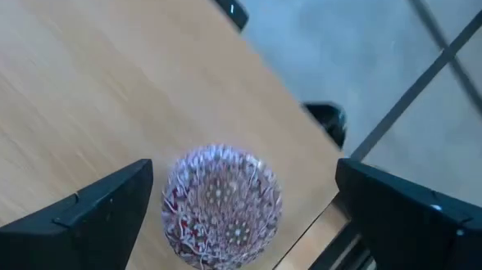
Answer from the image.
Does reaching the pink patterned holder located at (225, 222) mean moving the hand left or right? left
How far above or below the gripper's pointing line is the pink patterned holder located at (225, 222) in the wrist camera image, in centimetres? down by 2.7
